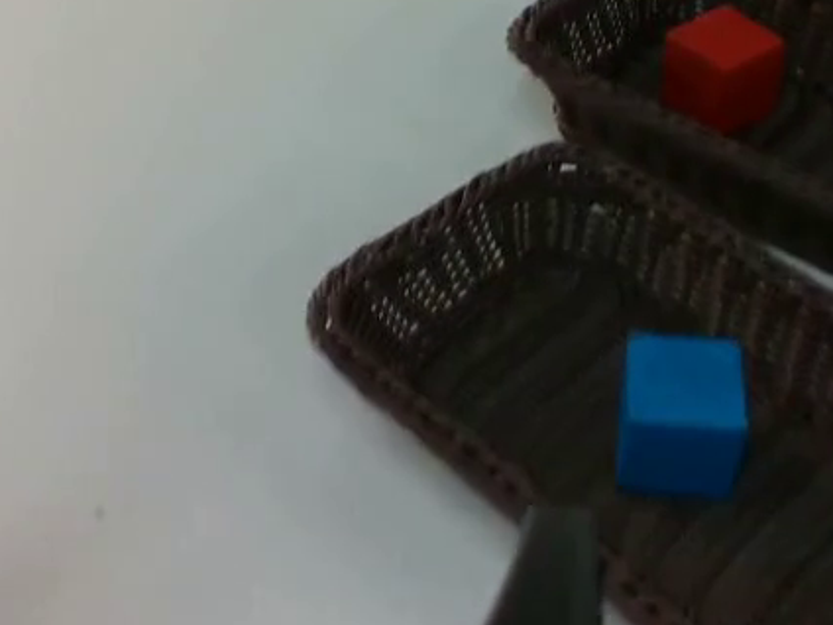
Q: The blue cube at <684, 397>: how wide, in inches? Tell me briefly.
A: The width of the blue cube at <684, 397> is 2.0 in.
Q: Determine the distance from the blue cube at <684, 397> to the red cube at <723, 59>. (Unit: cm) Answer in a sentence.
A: The straight-line distance between the blue cube at <684, 397> and the red cube at <723, 59> is 24.3 cm.
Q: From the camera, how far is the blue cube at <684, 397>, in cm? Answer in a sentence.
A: In camera coordinates, the blue cube at <684, 397> has a depth of 49.7 cm.
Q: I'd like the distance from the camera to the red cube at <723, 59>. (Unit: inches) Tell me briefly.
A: The depth of the red cube at <723, 59> is 26.2 in.
